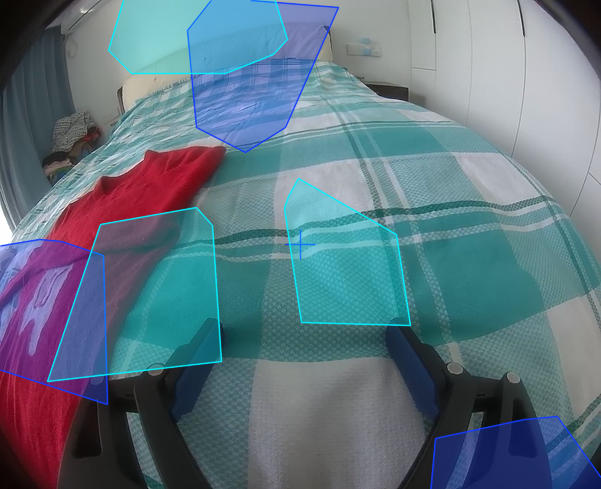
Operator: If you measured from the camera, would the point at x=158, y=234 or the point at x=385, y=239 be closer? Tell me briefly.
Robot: The point at x=385, y=239.
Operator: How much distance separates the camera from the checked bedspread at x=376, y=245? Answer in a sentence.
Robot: The depth is 13.4 cm.
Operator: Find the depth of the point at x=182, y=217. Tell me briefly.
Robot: Roughly 18.7 cm.
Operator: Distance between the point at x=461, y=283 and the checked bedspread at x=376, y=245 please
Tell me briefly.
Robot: ~5.7 cm
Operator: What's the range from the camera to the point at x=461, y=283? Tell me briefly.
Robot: Close to 10.7 cm.
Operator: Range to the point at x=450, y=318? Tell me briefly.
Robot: Depth: 9.7 cm.
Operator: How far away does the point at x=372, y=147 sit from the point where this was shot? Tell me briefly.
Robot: Roughly 20.8 cm from the viewpoint.
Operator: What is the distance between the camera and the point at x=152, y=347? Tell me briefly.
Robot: About 9.8 cm from the camera.
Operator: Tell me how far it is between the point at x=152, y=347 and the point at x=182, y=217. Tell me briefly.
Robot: Best guess: 12.6 cm.
